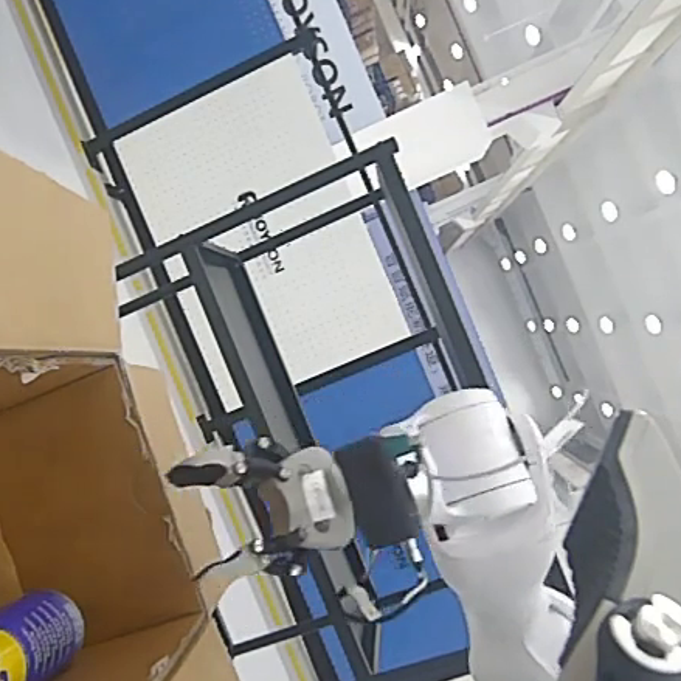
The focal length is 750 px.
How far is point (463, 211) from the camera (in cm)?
609.3
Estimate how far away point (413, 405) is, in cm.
328.9
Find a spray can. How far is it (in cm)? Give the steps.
Location: (28, 635)
Edges: (16, 599), (54, 676)
Span in the image = √((54 - 16)² + (676 - 599)²) = 86 px
Actual span ≈ 6.2 cm
Depth = focal length × actual span / span in the image = 750 × 6.2 / 86 = 54.1 cm
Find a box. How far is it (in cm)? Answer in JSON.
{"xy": [36, 481], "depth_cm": 64.2}
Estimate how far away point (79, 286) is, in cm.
55.2
